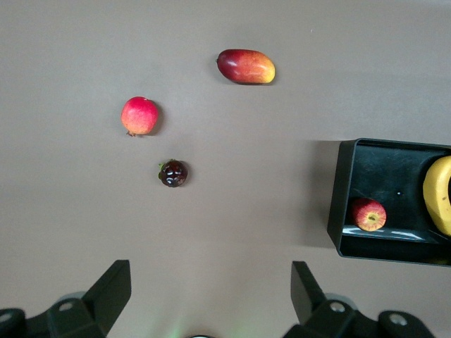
From the image, the width of the dark round fruit located at (174, 174) is estimated at 6.0 cm.
The range from the camera to the apple located at (368, 215) is 57.1 cm.
The physical width of the pink-red round fruit located at (139, 116) comes out to 7.7 cm.
The span of the red-yellow mango-like fruit located at (246, 67) along its longest direction is 11.7 cm.
The distance between the camera and the box located at (337, 198) comes out to 58.9 cm.
The 3D distance between the pink-red round fruit located at (139, 116) and the red-yellow mango-like fruit located at (246, 67) comes to 23.8 cm.
